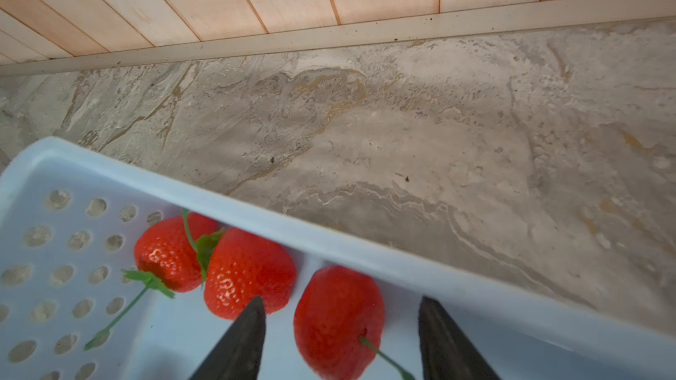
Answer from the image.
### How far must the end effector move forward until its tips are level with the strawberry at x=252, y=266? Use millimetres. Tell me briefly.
The approach-axis offset between the TCP and the strawberry at x=252, y=266 is 26 millimeters.

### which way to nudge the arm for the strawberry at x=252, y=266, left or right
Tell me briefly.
The side of the gripper that the strawberry at x=252, y=266 is on is the left.

